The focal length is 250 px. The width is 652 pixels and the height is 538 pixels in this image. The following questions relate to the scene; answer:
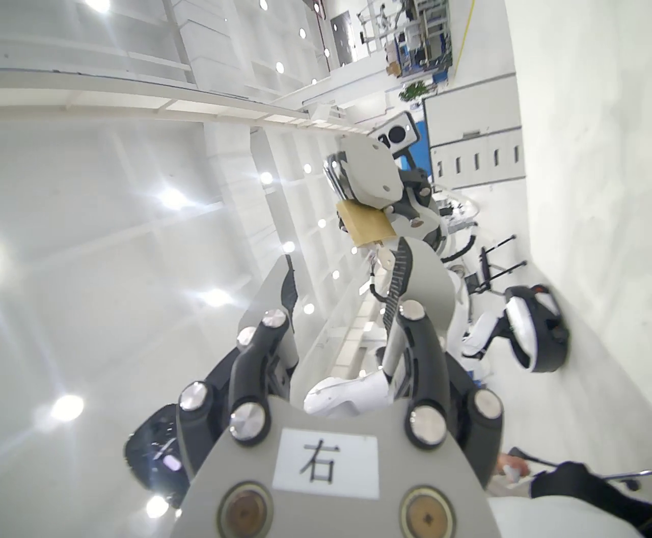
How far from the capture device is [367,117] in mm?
6085

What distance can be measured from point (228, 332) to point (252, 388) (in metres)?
3.899

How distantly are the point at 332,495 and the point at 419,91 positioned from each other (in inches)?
246.93

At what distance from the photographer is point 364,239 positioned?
6.09 inches

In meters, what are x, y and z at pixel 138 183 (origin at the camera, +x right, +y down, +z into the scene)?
(-2.165, -0.799, 2.673)

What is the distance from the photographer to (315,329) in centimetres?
518.8

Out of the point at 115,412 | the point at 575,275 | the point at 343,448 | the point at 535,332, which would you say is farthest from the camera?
the point at 115,412

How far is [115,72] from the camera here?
2.381 m

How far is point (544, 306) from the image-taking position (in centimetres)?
165.5

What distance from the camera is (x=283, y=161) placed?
4710 millimetres

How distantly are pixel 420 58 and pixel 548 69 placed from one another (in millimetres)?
5836

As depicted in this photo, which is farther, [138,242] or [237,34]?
[237,34]

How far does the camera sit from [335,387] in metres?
0.585

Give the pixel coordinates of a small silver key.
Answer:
(381, 257)

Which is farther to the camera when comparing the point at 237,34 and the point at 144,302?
the point at 237,34

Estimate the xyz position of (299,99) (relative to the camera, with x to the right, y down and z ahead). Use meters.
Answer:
(-0.572, -3.047, 4.785)

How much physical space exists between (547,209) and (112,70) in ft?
12.449

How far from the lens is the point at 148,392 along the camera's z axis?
8.442 ft
